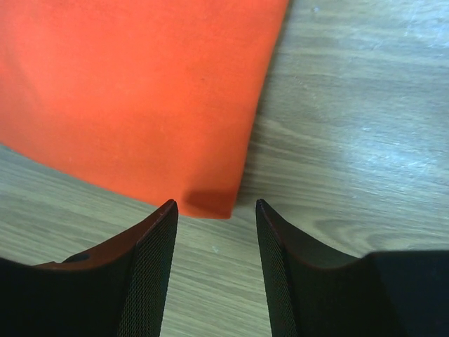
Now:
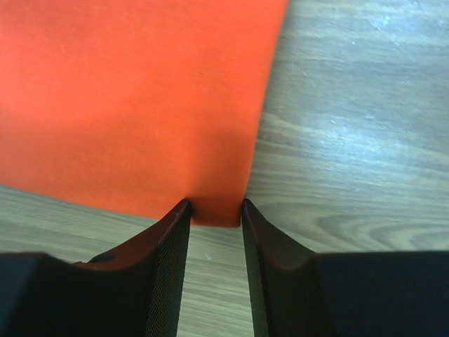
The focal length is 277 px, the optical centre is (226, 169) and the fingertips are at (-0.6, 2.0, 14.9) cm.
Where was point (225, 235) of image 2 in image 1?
[230, 230]
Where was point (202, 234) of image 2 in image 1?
[210, 227]
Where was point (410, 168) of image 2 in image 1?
[406, 179]
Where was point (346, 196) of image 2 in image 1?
[343, 201]
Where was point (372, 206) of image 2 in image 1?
[368, 213]
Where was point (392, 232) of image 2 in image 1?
[388, 240]
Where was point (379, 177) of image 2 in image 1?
[375, 185]
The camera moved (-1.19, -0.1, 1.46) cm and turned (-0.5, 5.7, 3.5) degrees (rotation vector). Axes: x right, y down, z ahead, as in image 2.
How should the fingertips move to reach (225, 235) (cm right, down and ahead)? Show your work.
Match in image 1: (230, 230)
Lens distortion: small
Without the rotation = (230, 230) rotated by (0.5, -5.7, -3.5) degrees = (206, 228)
Parallax in x = 206 − 225 = -19 px
Pixels from centre = 206 − 226 = -20 px
Depth = (focal length × move right − pixels from centre × move ahead) / parallax = (277 × (-1.19) − (-20) × 1.46) / (-19) = (-329.63 − (-29.2)) / (-19) = -300.43 / (-19) = 15.8 cm
Right of the camera = (x − centre x) × depth / focal length = (225 − 226) × 15.8 / 277 = -0.1 cm
Down from the camera = (y − centre y) × depth / focal length = (235 − 169) × 15.8 / 277 = 3.8 cm
From the fingertips = (right, down, depth) − fingertips = (-0.1, 3.8, 15.8) − (-0.6, 2.0, 14.9) = (0.5, 1.8, 0.9) cm
Between the fingers? no
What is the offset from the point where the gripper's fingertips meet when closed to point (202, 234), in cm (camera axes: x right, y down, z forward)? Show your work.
Match in image 1: (210, 227)
Lens distortion: small
Without the rotation = (210, 227) rotated by (0.5, -5.7, -3.5) degrees = (186, 227)
Parallax in x = 186 − 202 = -16 px
Pixels from centre = 186 − 226 = -40 px
Depth = (focal length × move right − pixels from centre × move ahead) / parallax = (277 × (-1.19) − (-40) × 1.46) / (-16) = (-329.63 − (-58.4)) / (-16) = -271.23 / (-16) = 17.0 cm
Right of the camera = (x − centre x) × depth / focal length = (202 − 226) × 17.0 / 277 = -1.5 cm
Down from the camera = (y − centre y) × depth / focal length = (234 − 169) × 17.0 / 277 = 4.0 cm
From the fingertips = (right, down, depth) − fingertips = (-1.5, 4.0, 17.0) − (-0.6, 2.0, 14.9) = (-0.9, 2.0, 2.1) cm
Between the fingers? no
